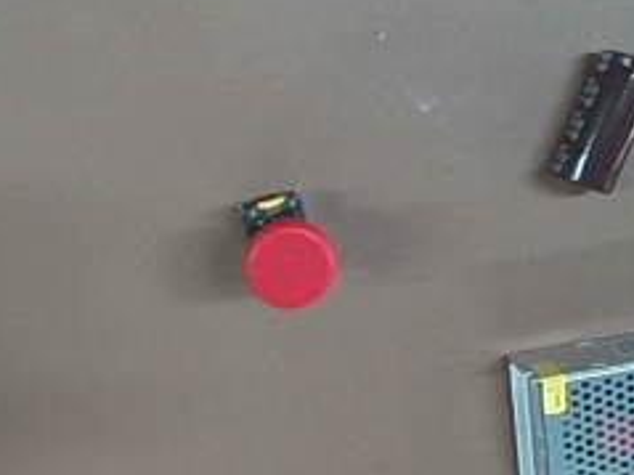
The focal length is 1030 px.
In the real world, how wide is the red button?
[A] 2.7 inches
[B] 5.1 inches
[C] 9.4 inches
[D] 1.5 inches

[D] 1.5 inches

In this picture, how far from the camera is the red button?
[A] 40.7 inches
[B] 16.9 inches
[C] 26.2 inches

[B] 16.9 inches

